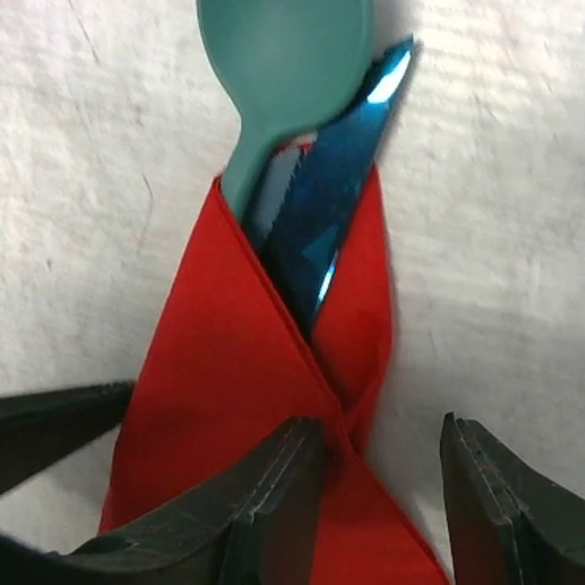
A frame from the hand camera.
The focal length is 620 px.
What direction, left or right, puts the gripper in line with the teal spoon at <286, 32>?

left

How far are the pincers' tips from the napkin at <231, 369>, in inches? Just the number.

1.5

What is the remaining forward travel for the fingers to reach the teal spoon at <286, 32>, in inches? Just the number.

1.9

